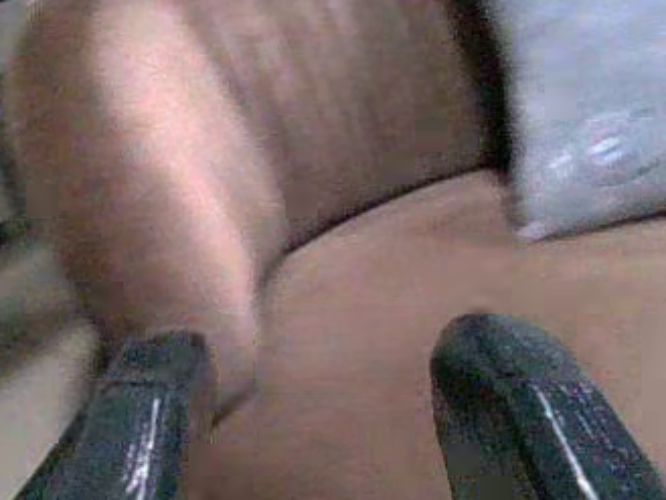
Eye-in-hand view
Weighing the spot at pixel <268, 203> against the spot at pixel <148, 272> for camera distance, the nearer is the spot at pixel <148, 272>.
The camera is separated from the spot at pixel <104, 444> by 0.07 m.
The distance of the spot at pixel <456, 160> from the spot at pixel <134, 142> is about 0.48 m.
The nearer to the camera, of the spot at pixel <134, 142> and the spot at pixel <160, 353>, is the spot at pixel <160, 353>.
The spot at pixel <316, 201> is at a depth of 0.94 m.
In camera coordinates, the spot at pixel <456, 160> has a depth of 1.03 m.
